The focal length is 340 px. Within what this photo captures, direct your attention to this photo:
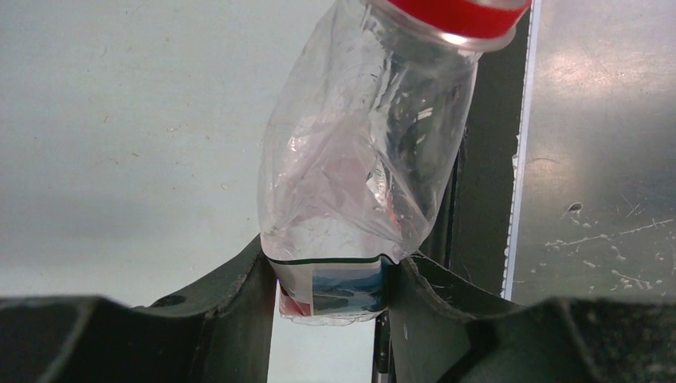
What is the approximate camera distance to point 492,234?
12.95 inches

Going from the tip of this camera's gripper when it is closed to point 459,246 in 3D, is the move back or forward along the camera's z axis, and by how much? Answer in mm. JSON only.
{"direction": "forward", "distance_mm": 178}

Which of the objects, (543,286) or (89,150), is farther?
(543,286)

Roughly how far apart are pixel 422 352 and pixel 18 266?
0.365 metres

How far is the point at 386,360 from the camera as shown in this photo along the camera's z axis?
33.7 centimetres

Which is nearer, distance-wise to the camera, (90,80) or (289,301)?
(289,301)

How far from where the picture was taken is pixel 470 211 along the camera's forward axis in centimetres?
32.4

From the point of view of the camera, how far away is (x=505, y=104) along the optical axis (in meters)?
0.316

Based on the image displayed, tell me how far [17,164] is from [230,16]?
216 mm

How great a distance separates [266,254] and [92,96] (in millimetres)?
271

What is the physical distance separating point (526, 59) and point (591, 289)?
0.785ft

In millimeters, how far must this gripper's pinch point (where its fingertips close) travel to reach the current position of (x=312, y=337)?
215

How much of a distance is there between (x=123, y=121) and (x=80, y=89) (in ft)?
0.138

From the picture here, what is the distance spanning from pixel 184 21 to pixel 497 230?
1.105ft

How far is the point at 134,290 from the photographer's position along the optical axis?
0.304 metres

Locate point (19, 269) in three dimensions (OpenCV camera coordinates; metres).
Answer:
(-0.276, 0.066, 0.292)

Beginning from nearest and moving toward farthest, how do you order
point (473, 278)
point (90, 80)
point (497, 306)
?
point (497, 306), point (90, 80), point (473, 278)

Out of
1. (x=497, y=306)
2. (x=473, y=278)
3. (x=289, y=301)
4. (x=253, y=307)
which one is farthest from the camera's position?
(x=473, y=278)

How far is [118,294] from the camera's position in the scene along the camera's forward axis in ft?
0.994

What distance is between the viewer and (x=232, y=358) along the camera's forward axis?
7.3 cm

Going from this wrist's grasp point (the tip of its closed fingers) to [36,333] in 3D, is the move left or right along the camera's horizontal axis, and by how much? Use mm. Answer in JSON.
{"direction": "left", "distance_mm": 26}

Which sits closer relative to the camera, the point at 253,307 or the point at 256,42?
the point at 253,307

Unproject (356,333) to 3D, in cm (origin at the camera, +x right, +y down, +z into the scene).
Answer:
(1.6, 13.7, 33.1)

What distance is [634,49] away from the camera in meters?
0.325

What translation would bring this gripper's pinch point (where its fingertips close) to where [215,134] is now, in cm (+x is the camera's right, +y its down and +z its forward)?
(-10.6, -6.8, 14.7)

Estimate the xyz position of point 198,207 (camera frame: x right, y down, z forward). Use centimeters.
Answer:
(-12.6, 1.4, 30.2)

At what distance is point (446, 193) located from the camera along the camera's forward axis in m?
0.324
